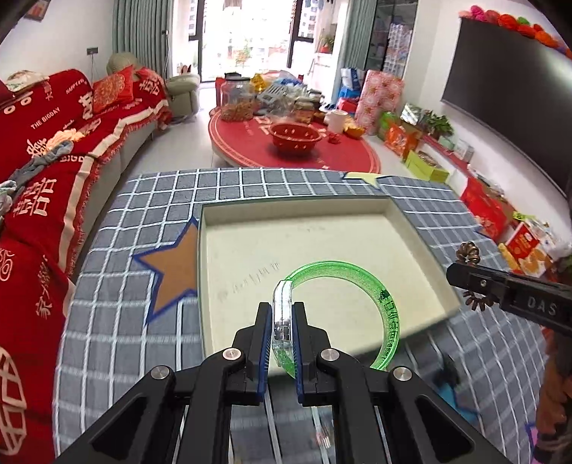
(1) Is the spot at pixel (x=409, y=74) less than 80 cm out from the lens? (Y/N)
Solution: N.
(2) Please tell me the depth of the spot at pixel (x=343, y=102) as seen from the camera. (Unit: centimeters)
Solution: Approximately 231.7 cm.
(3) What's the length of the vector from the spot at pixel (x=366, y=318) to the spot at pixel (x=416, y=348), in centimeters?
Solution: Approximately 7.2 cm.
